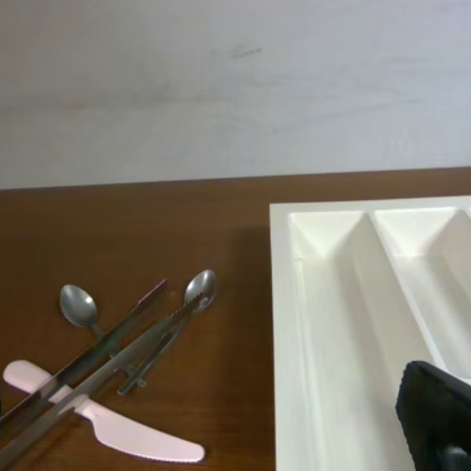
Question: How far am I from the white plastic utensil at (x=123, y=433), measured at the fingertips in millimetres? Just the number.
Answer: 207

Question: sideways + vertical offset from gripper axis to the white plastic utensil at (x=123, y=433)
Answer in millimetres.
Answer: 50 left and 162 down

